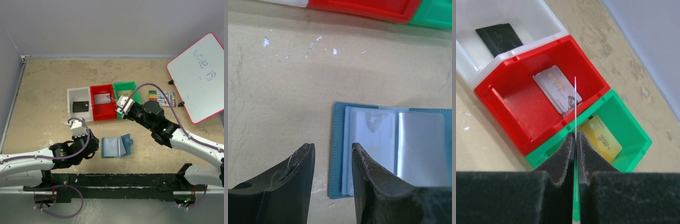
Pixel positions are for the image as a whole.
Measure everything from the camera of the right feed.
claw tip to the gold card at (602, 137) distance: 247 millimetres.
